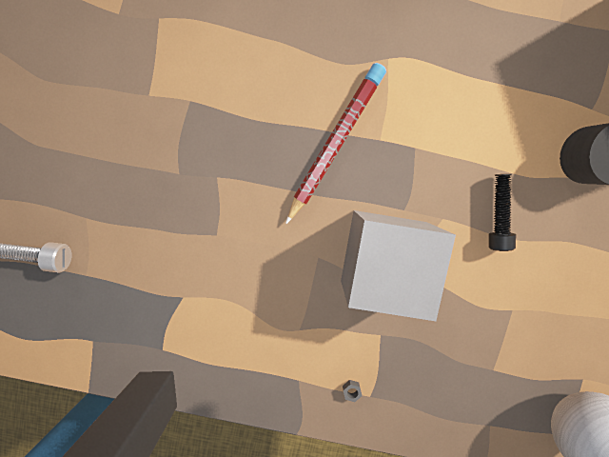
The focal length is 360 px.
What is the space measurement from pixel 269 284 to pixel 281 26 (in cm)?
13.1

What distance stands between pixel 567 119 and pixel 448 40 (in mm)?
72

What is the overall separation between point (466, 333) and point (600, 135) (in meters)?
0.116

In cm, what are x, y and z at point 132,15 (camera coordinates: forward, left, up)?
(17.9, 8.4, 10.4)

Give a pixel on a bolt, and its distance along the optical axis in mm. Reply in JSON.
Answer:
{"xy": [502, 216], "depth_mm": 183}

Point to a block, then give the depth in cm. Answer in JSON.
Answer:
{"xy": [396, 266], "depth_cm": 15.7}

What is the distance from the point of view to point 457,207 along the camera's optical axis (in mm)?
192

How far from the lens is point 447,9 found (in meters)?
0.177

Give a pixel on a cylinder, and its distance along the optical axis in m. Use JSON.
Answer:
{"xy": [587, 155], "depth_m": 0.168}

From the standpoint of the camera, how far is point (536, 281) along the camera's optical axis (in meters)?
0.197

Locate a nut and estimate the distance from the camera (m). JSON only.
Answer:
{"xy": [353, 395], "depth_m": 0.207}

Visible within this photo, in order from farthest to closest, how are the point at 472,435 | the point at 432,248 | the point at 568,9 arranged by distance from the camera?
the point at 472,435
the point at 568,9
the point at 432,248

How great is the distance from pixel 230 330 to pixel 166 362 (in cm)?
4.2

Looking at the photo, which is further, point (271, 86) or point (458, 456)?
point (458, 456)

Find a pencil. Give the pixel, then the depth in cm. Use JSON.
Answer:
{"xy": [337, 138], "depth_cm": 18.0}

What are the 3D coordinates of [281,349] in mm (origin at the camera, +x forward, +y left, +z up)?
(206, 13, -68)

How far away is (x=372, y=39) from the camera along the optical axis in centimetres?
17.9

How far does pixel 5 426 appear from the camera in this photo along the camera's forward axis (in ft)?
3.000

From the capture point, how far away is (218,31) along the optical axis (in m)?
0.180

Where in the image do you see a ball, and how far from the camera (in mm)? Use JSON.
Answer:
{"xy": [581, 425], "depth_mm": 179}

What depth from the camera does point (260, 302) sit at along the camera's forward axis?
0.661 feet

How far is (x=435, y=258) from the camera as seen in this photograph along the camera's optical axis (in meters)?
0.156

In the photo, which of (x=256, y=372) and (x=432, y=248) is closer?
(x=432, y=248)
